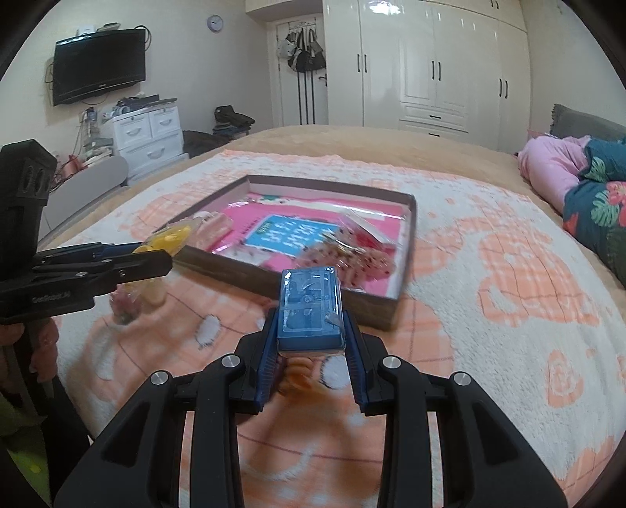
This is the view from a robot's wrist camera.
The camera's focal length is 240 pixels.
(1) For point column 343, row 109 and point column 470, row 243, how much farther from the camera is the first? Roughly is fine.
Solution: 201 cm
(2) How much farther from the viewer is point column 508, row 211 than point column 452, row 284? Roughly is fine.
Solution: 15 cm
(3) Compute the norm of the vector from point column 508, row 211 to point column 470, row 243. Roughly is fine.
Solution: 23 cm
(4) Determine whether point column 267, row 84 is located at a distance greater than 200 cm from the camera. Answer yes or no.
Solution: Yes
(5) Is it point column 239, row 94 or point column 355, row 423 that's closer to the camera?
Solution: Point column 355, row 423
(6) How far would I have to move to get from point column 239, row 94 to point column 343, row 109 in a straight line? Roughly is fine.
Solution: 125 cm
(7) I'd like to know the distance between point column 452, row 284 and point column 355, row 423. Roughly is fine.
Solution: 18 cm
